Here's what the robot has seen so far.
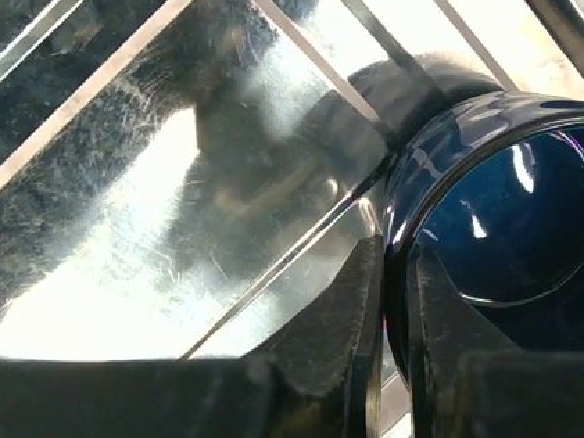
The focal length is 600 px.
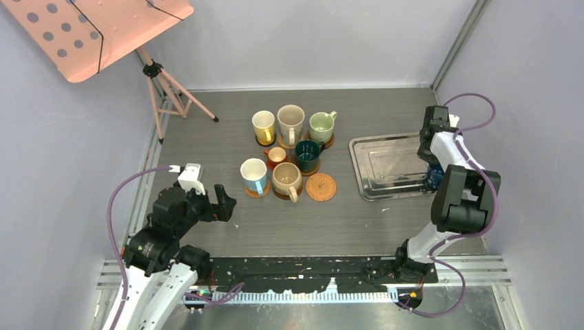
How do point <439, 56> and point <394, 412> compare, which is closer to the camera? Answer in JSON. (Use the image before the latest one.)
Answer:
{"result": "point <439, 56>"}
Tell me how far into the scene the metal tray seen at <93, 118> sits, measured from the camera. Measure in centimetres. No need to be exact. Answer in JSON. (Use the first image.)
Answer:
{"result_cm": 20}
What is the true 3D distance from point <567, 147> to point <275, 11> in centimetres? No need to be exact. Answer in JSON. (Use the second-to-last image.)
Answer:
{"result_cm": 10}
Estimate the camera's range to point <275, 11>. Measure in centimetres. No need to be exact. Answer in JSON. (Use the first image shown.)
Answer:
{"result_cm": 20}
